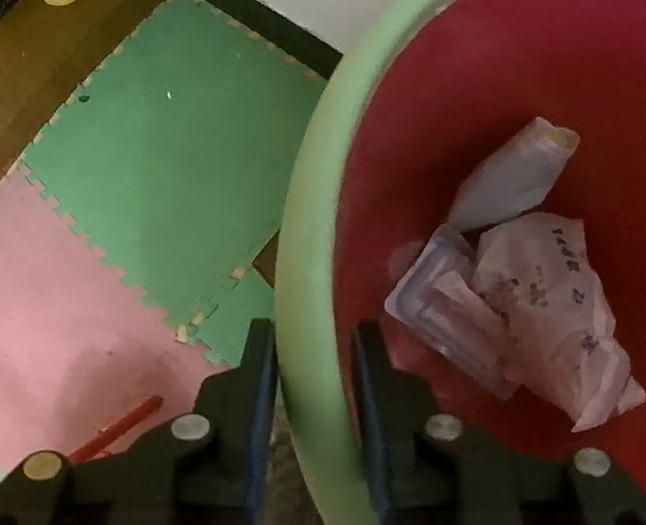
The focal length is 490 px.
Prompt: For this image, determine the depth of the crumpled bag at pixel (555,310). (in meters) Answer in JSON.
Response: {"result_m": 0.245}

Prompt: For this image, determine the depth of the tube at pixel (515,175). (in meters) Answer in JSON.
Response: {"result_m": 0.257}

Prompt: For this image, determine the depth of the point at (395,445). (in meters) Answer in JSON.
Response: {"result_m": 0.079}

